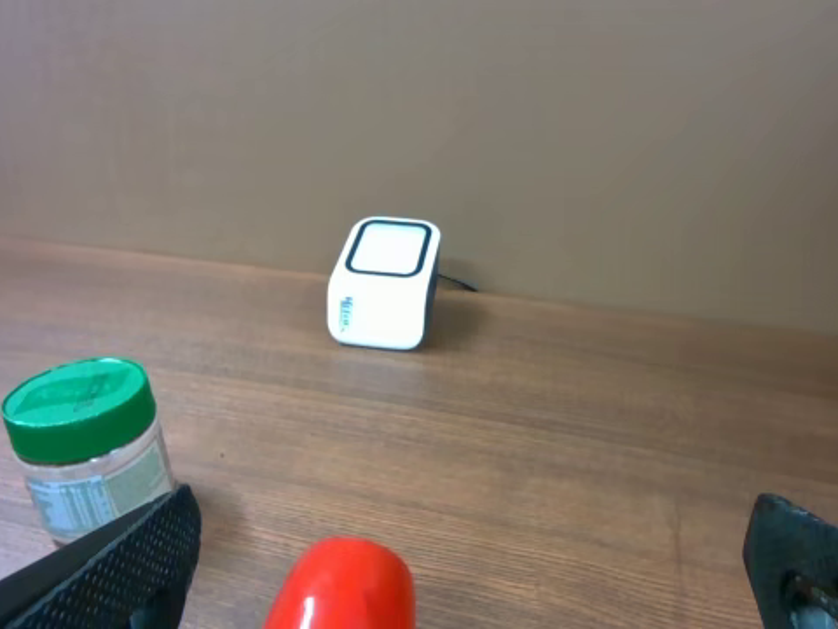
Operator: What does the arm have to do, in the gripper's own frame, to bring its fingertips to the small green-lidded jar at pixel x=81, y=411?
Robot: 19.1cm left; 8.6cm down; 15.5cm forward
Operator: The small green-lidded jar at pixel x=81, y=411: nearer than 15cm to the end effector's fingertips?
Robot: no
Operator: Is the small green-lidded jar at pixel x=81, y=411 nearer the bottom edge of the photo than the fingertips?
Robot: no
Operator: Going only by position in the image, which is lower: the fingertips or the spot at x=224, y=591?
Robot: the spot at x=224, y=591
